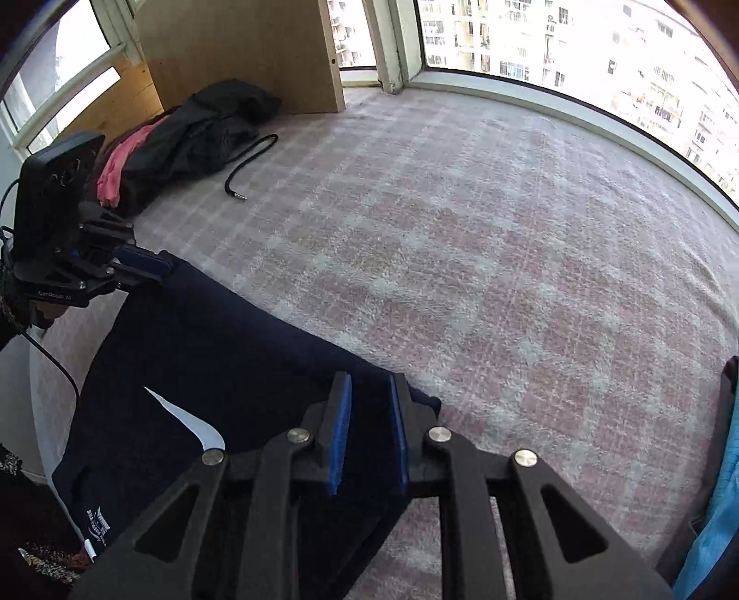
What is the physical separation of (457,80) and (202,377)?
17.32 inches

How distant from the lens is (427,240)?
179mm

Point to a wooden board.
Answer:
(244,54)

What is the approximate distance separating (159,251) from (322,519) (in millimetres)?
289

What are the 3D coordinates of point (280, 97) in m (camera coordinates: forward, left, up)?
(0.314, 0.132, 0.311)

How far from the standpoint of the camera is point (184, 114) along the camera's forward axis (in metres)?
0.26

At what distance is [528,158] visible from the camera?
205 millimetres

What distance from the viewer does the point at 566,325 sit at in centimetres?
13.7

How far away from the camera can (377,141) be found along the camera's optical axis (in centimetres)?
24.5

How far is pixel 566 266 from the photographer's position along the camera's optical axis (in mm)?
153

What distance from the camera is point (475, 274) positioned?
16.2cm

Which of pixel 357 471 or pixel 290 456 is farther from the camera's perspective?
pixel 357 471

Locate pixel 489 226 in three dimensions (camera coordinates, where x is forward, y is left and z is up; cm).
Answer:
(17.6, -8.0, 5.7)

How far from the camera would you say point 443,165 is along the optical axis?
0.21 m

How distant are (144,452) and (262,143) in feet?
1.14

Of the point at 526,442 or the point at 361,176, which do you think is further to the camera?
the point at 361,176

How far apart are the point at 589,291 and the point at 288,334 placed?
18.8 cm

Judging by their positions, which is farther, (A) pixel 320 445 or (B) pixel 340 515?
(B) pixel 340 515
